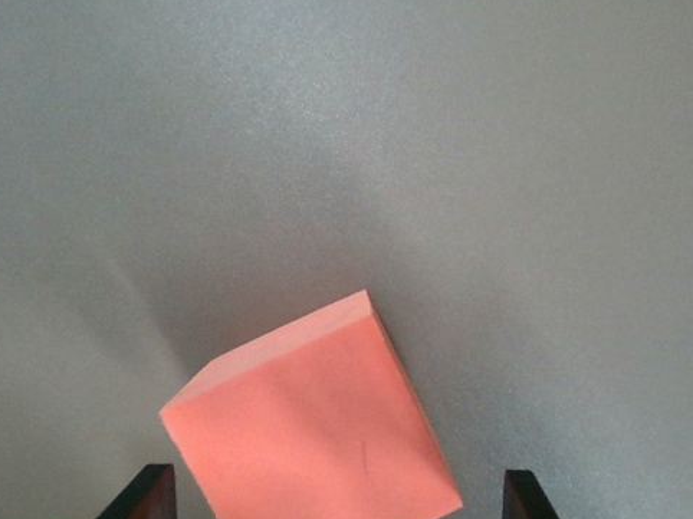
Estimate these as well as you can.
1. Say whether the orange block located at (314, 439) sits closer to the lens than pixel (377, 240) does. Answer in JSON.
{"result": true}
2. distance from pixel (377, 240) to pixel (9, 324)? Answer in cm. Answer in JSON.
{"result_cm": 13.5}
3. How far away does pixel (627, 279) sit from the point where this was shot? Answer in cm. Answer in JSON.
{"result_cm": 20.0}
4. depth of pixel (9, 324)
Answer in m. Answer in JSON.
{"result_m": 0.204}
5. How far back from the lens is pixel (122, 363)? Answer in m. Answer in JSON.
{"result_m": 0.205}
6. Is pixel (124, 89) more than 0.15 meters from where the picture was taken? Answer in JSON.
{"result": true}
